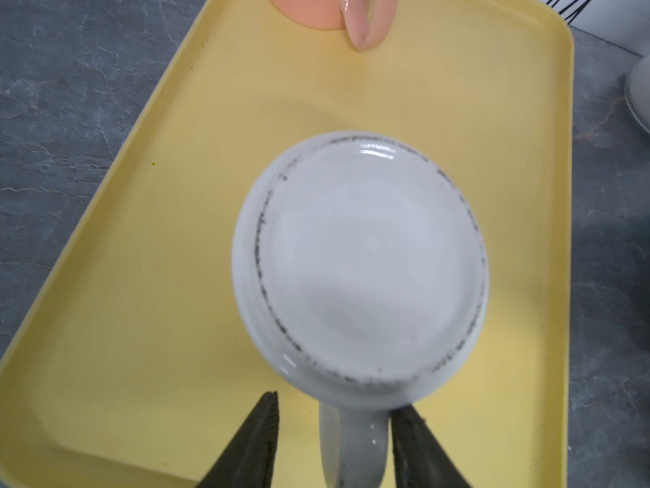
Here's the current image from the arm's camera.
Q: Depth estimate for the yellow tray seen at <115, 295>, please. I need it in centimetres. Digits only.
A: 13.8
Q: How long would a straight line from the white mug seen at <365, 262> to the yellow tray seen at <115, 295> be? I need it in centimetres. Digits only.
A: 13.1
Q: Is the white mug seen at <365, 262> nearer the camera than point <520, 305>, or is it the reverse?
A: white mug seen at <365, 262>
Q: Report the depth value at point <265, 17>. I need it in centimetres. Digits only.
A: 19.6
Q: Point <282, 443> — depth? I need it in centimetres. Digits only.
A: 13.3
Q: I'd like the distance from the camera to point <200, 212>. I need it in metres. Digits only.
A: 0.155
